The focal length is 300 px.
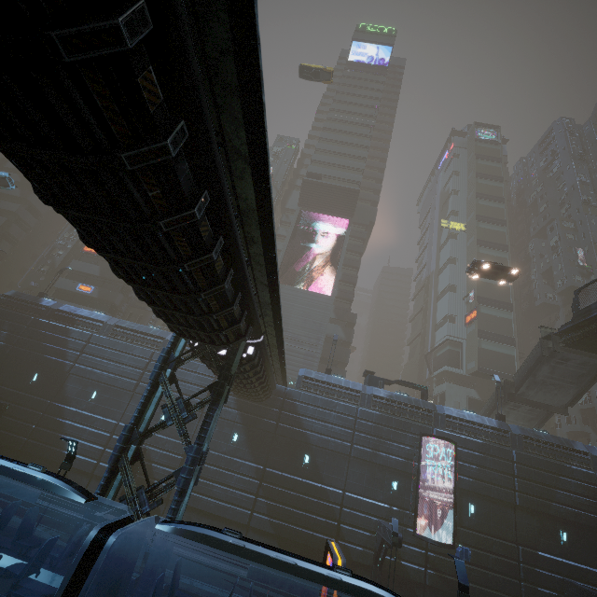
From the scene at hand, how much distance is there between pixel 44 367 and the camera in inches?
999

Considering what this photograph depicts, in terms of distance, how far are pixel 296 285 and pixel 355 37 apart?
5395 centimetres

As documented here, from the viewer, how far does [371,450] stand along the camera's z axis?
22.9 meters

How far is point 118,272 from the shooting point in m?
7.94

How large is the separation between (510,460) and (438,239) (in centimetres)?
5049

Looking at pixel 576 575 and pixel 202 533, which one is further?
pixel 576 575

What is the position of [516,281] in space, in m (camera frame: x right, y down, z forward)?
(38.65, -3.06, 52.97)

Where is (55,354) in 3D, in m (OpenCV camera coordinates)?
(-20.91, 4.86, 25.69)

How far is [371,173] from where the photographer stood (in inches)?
2248

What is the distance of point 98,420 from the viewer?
2336cm

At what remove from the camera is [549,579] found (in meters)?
19.4

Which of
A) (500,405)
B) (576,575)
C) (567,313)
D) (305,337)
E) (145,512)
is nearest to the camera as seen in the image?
(145,512)

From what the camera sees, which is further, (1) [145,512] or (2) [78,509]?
(2) [78,509]

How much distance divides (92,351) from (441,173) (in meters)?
80.7

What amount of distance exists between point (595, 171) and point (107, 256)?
87783 mm

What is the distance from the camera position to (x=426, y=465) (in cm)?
2247

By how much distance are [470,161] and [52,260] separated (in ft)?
263

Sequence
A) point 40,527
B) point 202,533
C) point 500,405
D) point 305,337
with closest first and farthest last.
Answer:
point 202,533 → point 40,527 → point 500,405 → point 305,337

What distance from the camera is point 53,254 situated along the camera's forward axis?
4378cm

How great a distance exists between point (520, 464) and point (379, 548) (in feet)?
41.3

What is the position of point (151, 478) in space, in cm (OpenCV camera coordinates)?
(-1071, 1316, 2177)

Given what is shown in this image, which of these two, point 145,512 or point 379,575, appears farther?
point 379,575

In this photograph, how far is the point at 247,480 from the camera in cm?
2166
